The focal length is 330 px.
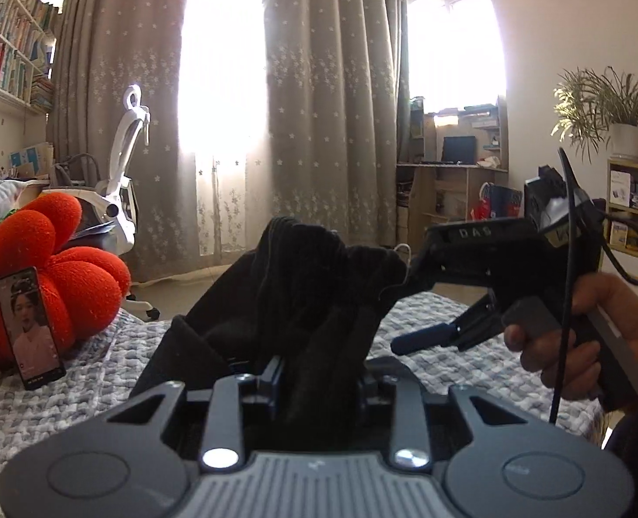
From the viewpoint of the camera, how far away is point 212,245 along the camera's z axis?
6.916 feet

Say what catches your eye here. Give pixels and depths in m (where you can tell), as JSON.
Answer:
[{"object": "black corduroy garment", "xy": [294, 294]}, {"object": "white office chair", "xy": [123, 188], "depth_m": 1.292}, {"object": "grey checked quilt", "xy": [80, 397], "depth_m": 0.299}, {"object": "phone", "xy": [30, 328]}, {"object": "desk", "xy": [452, 184], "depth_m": 2.377}, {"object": "potted plant", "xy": [609, 110]}]

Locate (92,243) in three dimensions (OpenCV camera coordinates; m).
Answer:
(-0.543, -0.049, 0.648)

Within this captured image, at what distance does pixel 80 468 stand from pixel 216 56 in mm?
2309

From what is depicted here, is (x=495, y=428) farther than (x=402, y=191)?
No

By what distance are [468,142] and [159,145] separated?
7.179ft

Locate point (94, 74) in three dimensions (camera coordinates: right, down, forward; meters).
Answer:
(-1.406, -1.220, 1.458)

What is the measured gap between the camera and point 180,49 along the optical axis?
5.482 feet

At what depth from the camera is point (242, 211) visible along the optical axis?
6.992 feet

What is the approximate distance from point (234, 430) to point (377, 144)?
2.603 metres

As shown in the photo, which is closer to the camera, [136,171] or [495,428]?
[495,428]

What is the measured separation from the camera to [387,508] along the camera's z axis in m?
0.044

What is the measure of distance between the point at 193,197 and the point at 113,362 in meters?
1.766

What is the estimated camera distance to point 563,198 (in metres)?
0.186

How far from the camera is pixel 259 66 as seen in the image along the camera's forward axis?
1.911 meters

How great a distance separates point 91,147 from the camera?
1.574m

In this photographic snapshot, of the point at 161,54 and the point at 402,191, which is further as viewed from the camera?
the point at 402,191

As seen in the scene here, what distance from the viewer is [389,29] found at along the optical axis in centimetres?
226.2
